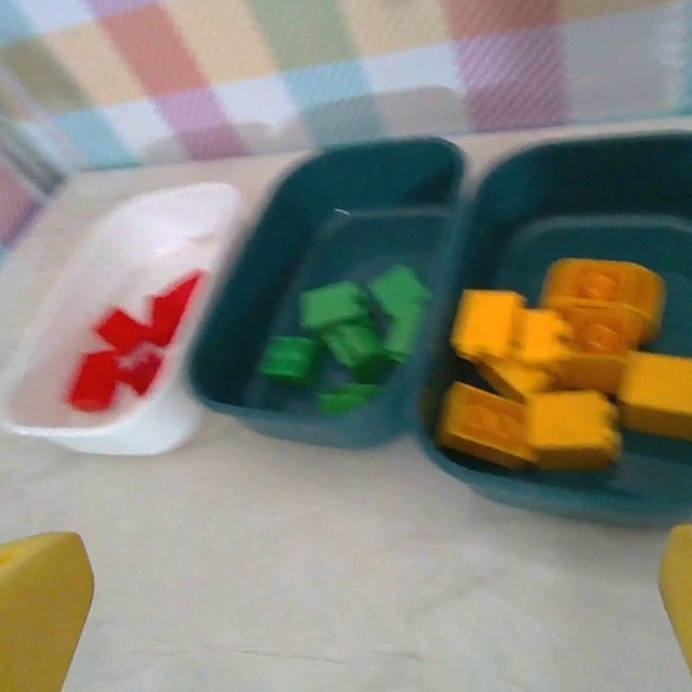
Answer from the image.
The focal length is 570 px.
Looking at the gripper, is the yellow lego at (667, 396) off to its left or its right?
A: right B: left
A: right
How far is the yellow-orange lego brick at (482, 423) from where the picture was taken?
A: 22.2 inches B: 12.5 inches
B: 12.5 inches
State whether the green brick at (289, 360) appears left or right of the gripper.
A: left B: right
A: left
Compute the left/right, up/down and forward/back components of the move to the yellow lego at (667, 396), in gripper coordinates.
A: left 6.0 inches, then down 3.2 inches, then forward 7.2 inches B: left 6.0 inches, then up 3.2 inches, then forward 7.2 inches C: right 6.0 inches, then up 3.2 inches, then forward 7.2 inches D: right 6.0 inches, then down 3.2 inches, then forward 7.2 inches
D: right 6.0 inches, then down 3.2 inches, then forward 7.2 inches
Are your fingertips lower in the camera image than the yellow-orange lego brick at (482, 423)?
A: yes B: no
A: yes
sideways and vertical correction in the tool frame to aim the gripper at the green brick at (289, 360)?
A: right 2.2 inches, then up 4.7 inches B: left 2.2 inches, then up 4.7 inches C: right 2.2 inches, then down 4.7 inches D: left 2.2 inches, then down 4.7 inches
D: left 2.2 inches, then down 4.7 inches
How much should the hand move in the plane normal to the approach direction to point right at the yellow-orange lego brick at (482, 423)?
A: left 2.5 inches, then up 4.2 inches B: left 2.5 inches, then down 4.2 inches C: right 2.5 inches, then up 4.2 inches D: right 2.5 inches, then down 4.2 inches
D: right 2.5 inches, then down 4.2 inches
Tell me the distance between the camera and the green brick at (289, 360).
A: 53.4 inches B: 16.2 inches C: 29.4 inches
B: 16.2 inches
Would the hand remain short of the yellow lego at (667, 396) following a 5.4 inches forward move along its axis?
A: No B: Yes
B: Yes
